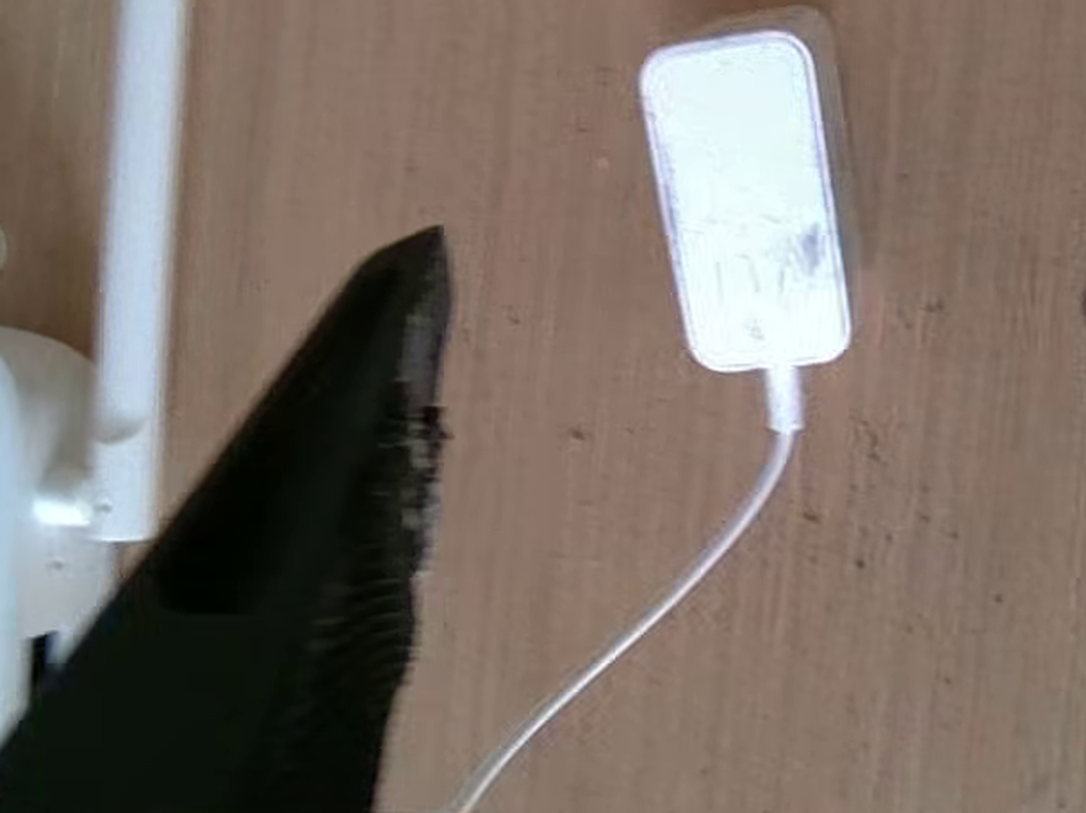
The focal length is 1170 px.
Find the true width of the white adapter at (739, 90).
A. 3.1 cm
B. 6.3 cm
A. 3.1 cm
The white adapter at (739, 90) — depth?
A. 45.3 cm
B. 12.7 cm
C. 19.4 cm
D. 29.7 cm
C. 19.4 cm
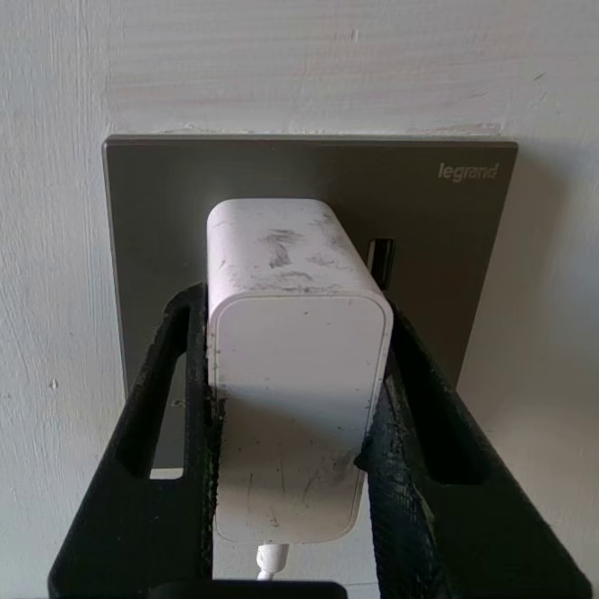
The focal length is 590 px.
The white adapter at (300, 316) — depth?
A. 64.2 cm
B. 33.8 cm
C. 9.4 cm
D. 17.8 cm
C. 9.4 cm
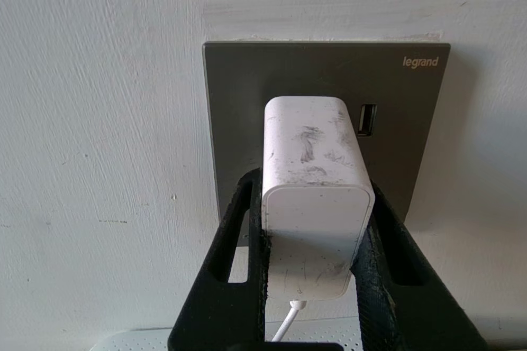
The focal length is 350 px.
The white adapter — depth?
A. 3.1 cm
B. 5.3 cm
C. 9.1 cm
C. 9.1 cm
